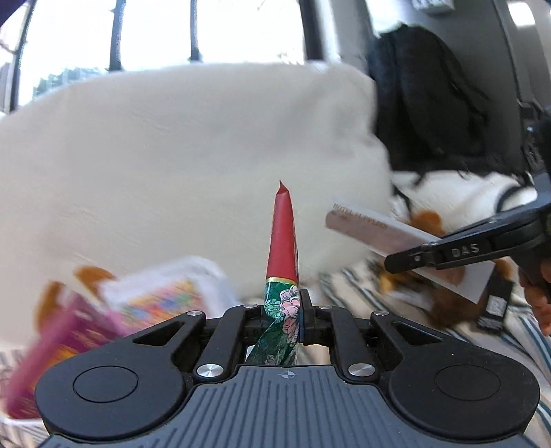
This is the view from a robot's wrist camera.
**Question:** What distance separates the point at <245, 279> from the camera (mm)? Just the number.
**Answer:** 443

**Question:** Guess how far the point at <434, 93> is from the lens. Report lengths in mm. Just the number.
**Answer:** 476

**Question:** Distance of the point at <457, 378> from the lens (mm)? Just the number.
**Answer:** 44

**Question:** From the camera's viewpoint, is the point at <159, 55> closer in than the point at <176, 299>?
**Answer:** no

**Question:** How far away from the viewer does the point at <230, 184> sit (mm)? Just the number.
**Answer:** 426

**Question:** Estimate how far from the lens the point at <471, 323> is. Report lengths in mm. Just the number.
**Answer:** 309

